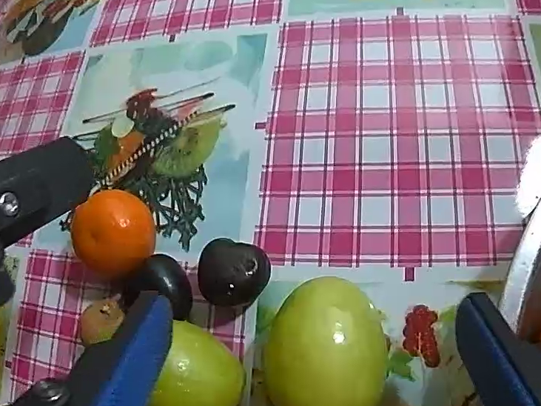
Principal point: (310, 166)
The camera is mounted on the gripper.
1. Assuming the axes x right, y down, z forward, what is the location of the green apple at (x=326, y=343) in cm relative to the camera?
(0.5, 4.7, 12.4)
